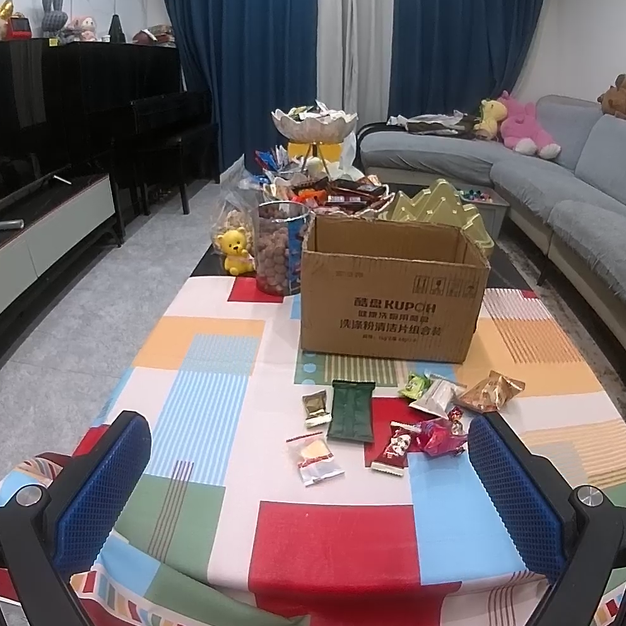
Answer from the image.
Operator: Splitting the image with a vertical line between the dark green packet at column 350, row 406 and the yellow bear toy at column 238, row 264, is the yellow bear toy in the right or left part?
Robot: left
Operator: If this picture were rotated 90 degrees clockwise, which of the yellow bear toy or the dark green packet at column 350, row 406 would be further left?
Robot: the dark green packet
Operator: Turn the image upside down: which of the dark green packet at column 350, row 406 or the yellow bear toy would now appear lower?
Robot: the yellow bear toy
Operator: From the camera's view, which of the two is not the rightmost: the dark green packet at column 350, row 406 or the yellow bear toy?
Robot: the yellow bear toy
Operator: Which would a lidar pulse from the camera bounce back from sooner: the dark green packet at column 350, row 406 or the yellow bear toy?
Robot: the dark green packet
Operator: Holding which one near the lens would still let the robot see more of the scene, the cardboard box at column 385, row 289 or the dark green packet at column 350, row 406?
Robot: the dark green packet
